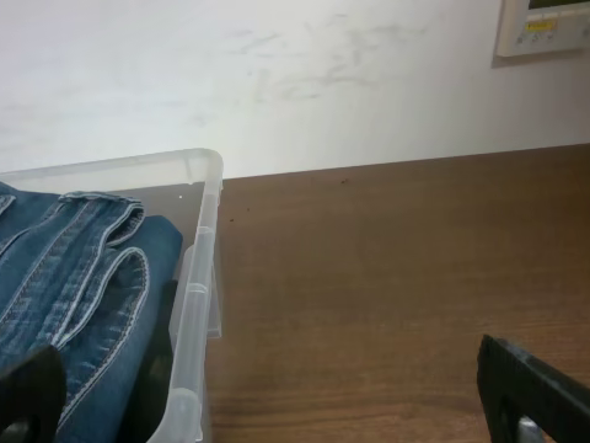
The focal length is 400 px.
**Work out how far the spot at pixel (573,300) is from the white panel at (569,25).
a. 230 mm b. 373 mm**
b

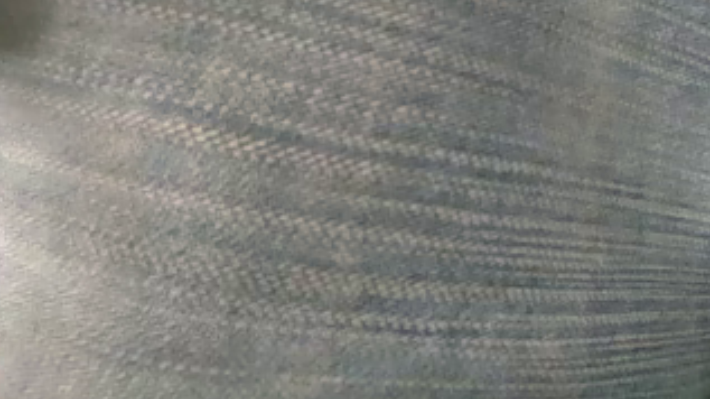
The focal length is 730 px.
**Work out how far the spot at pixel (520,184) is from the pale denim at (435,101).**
11 mm

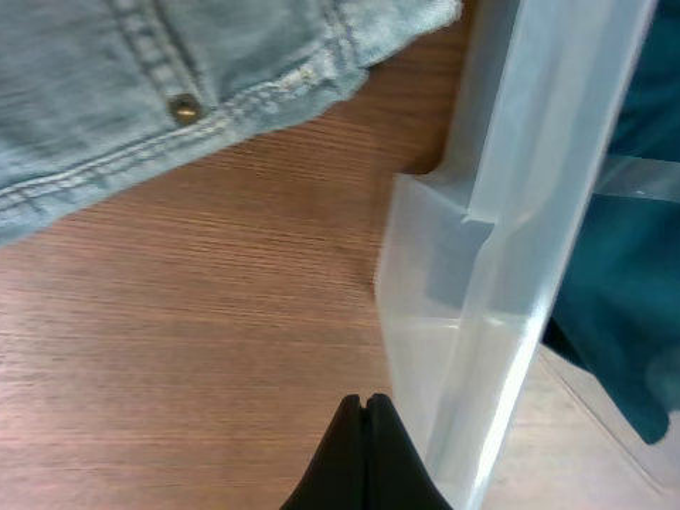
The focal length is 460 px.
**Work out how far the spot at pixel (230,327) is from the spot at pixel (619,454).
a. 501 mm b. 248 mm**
b

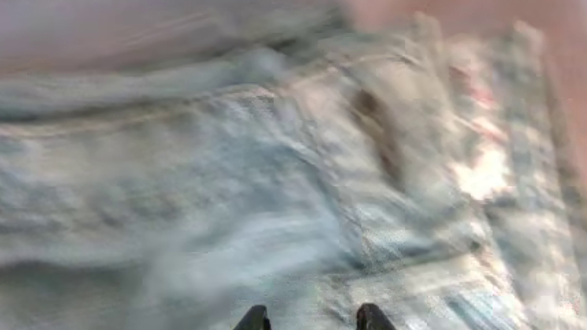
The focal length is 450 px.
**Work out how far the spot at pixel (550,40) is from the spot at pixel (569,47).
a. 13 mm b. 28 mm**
a

